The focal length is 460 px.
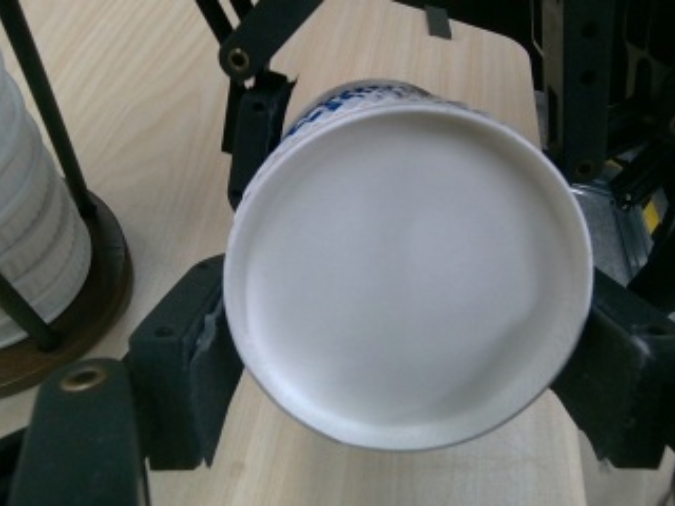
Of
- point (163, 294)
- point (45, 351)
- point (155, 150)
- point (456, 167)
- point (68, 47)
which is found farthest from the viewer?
point (68, 47)

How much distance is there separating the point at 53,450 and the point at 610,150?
0.130m

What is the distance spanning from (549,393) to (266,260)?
0.196m

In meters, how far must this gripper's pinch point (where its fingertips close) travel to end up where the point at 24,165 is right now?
0.115

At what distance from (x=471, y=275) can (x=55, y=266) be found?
15.7 centimetres

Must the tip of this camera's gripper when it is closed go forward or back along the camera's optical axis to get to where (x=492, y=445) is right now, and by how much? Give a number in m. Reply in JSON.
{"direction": "forward", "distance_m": 0.086}

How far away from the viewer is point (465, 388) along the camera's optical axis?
7.9 centimetres

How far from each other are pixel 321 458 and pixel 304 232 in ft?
0.462

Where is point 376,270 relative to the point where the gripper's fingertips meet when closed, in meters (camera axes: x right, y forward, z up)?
(-0.005, -0.040, 0.005)

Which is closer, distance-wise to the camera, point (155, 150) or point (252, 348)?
point (252, 348)

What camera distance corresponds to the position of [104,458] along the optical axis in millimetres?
51

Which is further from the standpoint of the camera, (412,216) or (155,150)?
(155,150)

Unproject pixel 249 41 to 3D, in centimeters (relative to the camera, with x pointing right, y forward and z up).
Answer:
(-2.0, 10.7, 4.9)

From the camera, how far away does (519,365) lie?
0.077 meters

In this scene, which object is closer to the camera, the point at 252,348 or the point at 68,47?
the point at 252,348

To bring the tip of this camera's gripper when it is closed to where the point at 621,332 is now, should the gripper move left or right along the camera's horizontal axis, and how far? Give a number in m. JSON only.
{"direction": "right", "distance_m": 0.031}

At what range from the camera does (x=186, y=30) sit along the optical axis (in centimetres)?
32.1

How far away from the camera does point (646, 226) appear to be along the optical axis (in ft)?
3.931

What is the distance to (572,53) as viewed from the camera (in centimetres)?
9.7

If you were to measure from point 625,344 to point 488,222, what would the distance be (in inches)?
1.04

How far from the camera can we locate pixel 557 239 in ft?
0.237

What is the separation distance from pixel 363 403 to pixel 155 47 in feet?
1.005

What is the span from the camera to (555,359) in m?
0.073

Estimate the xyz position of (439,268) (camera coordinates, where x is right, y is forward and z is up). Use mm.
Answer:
(16, 74, -3)

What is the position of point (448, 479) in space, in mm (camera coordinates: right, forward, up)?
(46, 188, -94)

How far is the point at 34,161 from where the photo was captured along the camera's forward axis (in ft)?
0.480

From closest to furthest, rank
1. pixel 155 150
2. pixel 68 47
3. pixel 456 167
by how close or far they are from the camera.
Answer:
pixel 456 167 → pixel 155 150 → pixel 68 47
